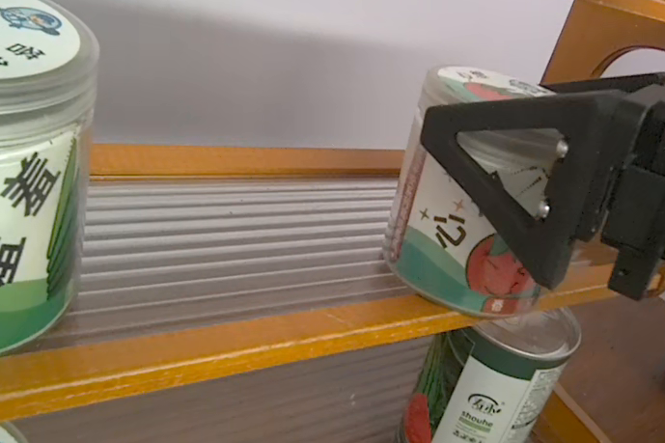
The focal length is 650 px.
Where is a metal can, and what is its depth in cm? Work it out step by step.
Location: (490, 373)
Edge pixels: (423, 368), (531, 427)
Span in pixels = √((531 - 423)² + (427 - 368)²) = 123 px
Actual span ≈ 6.5 cm
Distance from the camera = focal length · actual span / span in pixels = 650 · 6.5 / 123 = 34.3 cm
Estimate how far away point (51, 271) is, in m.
0.200
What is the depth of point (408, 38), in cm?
61.9
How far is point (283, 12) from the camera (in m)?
0.522
